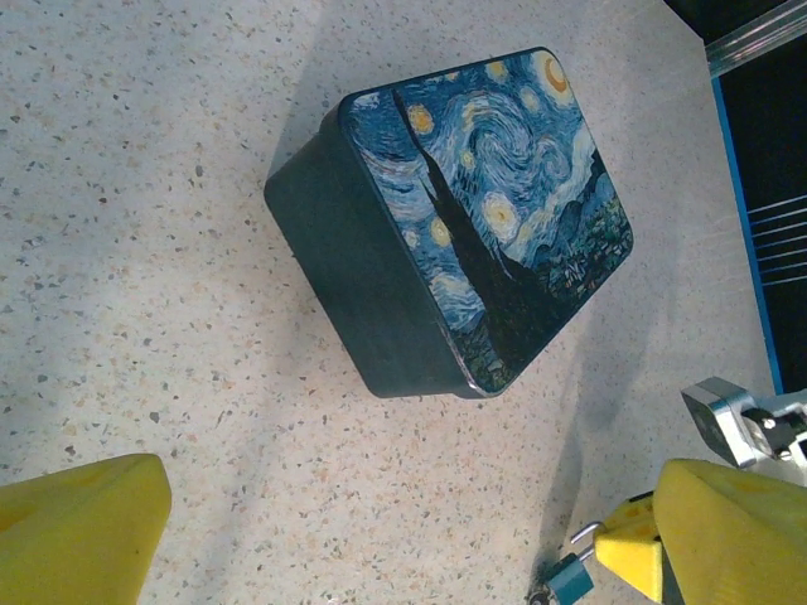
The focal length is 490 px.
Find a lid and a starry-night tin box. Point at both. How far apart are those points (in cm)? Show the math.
Lid: at (481, 156), depth ≈ 21.7 cm
Starry-night tin box: at (449, 214), depth ≈ 19.8 cm
Gap across the image ≈ 3.3 cm
Depth gap = 21.7 − 19.8 = 1.9 cm
Total distance = √(gap across the image² + depth gap²) = √(3.3² + 1.9²) = 3.8 cm
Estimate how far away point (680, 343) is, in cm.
47.7
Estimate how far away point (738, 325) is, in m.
0.585
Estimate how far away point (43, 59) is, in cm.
18.6
